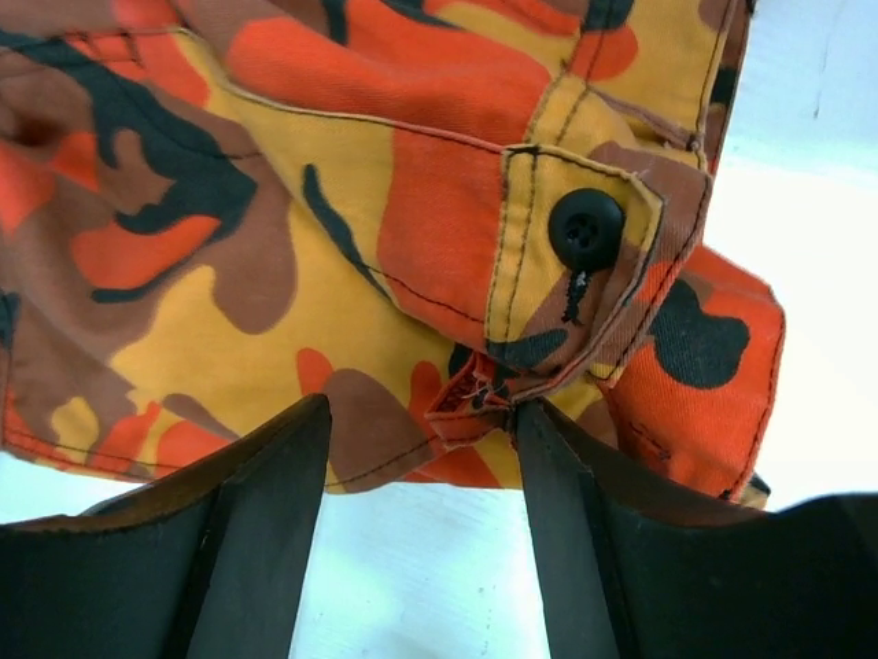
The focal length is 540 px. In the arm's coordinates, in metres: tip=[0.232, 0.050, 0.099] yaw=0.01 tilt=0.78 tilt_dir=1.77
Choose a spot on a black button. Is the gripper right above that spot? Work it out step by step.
Black button: at (586, 227)
Spot straight below the gripper: (450, 374)
Error right in the picture ≈ 0.042 m
Error up in the picture ≈ 0.046 m
Picture right, in the arm's axes = (cos(yaw), sin(yaw)) = (cos(0.01), sin(0.01)) = (1.000, 0.010)
Picture up, in the arm's axes = (-sin(yaw), cos(yaw)) = (-0.010, 1.000)
Move = error right · picture right + error up · picture up = 0.042 · (1.000, 0.010) + 0.046 · (-0.010, 1.000) = (0.042, 0.046) m
Goal = tip + move = (0.232, 0.050) + (0.042, 0.046) = (0.274, 0.096) m
Length of the move = √(0.042² + 0.046²) = 0.062 m
Lined up (within 0.02 m)? 0.062 ≥ 0.02, so no
